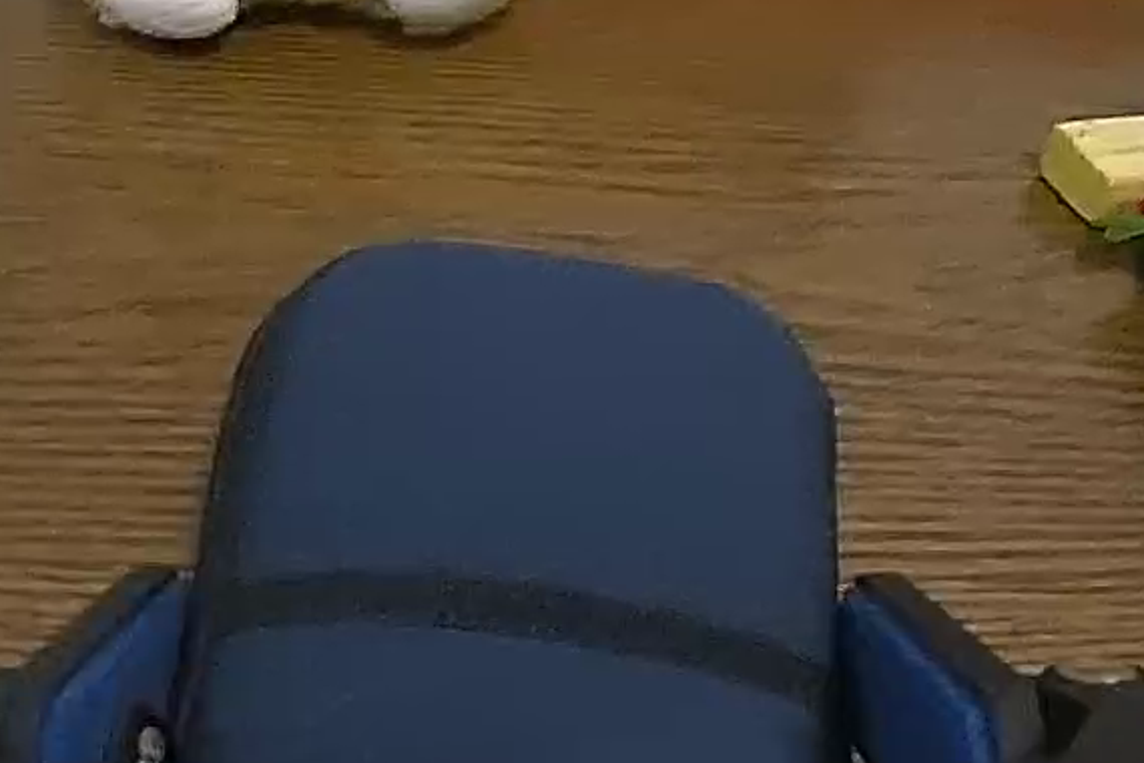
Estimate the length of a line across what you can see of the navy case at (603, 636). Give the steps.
True size ≈ 6.2 cm
Opposite edges: (178, 630), (836, 640)
Size in pixels = √((836 - 178)² + (640 - 630)²) = 658 px
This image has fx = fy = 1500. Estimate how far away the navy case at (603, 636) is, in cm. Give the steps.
Depth = focal length · true size / size in pixels = 1500 · 6.2 / 658 = 14.1 cm
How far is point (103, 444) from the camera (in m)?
0.194
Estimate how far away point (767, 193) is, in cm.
26.5
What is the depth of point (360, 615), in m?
0.132
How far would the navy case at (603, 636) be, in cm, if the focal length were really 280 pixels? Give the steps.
Depth = focal length · true size / size in pixels = 280 · 6.2 / 658 = 2.6 cm
